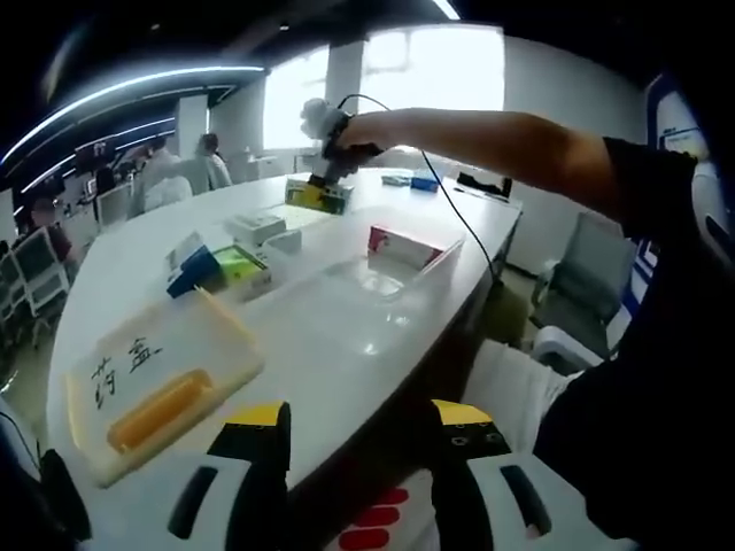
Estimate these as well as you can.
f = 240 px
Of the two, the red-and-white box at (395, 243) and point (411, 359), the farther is the red-and-white box at (395, 243).
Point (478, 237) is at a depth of 54.9 cm.
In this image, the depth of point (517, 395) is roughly 30.9 cm.
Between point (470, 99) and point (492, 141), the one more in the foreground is point (492, 141).
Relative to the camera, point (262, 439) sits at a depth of 7.3 cm.
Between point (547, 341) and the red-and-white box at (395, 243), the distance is 37.2 cm.
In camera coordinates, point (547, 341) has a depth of 38.9 cm.
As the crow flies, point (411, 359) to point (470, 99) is 234.8 cm.
